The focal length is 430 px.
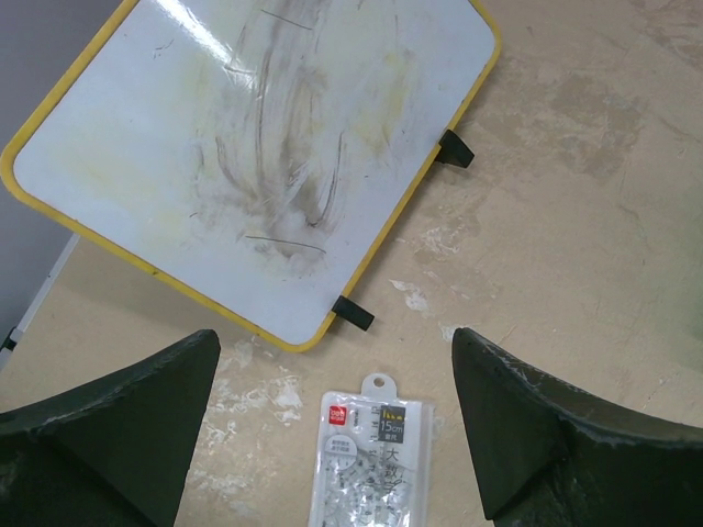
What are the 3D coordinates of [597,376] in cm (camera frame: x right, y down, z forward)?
(17.2, 7.8, 30.4)

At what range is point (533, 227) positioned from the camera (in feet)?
1.085

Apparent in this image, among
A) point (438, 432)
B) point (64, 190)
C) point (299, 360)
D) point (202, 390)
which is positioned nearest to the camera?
point (202, 390)

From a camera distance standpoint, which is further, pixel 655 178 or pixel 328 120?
pixel 655 178

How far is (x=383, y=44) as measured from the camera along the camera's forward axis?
299 mm

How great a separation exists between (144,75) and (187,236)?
9.4cm

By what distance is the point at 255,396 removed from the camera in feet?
1.074

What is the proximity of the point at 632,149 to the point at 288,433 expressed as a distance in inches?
13.65

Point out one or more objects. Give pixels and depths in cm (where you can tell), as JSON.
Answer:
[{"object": "clear-white speckled packet", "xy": [368, 473]}, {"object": "yellow-rimmed whiteboard", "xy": [253, 154], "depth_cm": 27.1}]

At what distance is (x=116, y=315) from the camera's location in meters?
0.353

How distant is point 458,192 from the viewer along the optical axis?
343 millimetres

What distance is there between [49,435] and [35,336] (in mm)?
370

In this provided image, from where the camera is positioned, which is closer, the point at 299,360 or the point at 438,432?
the point at 438,432

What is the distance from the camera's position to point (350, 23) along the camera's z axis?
0.287 m

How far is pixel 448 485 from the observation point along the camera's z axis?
300 mm

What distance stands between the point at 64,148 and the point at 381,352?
239mm

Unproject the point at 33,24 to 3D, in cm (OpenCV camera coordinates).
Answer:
(-23.1, -17.4, 30.3)

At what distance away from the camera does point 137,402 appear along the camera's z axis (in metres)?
0.092
